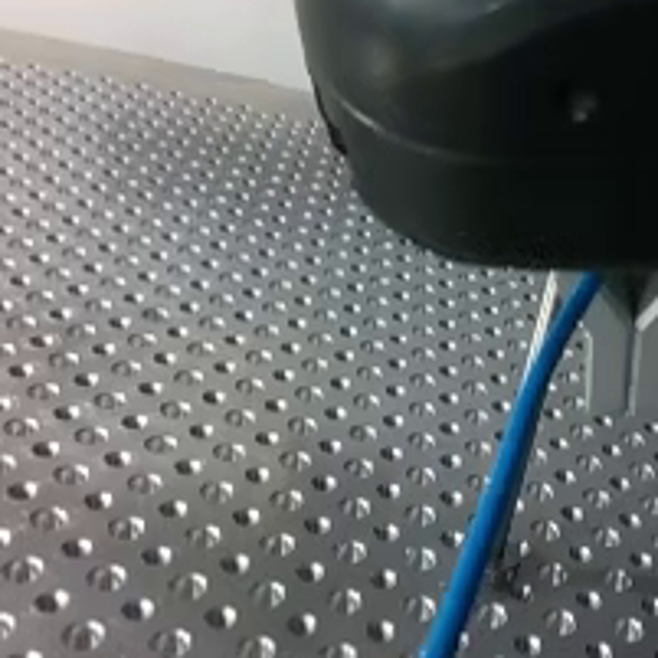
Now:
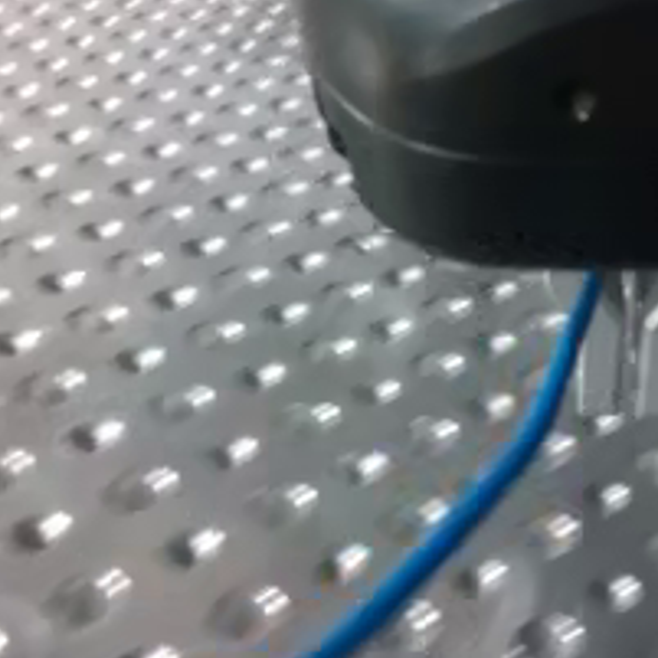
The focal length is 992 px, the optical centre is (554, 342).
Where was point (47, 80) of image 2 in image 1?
out of view
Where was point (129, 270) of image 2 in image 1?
out of view
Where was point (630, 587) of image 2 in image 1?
out of view
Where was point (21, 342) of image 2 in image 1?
out of view
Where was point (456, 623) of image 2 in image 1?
out of view
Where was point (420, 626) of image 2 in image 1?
out of view
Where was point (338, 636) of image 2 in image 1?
out of view
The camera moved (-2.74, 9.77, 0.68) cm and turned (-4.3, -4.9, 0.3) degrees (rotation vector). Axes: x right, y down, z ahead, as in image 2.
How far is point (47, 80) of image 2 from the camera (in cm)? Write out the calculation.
Same point in image 1: out of view, so can't triangulate
Depth ~ 25.2 cm
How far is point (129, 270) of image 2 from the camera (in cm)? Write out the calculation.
Same point in image 1: out of view, so can't triangulate
Depth ~ 19.0 cm
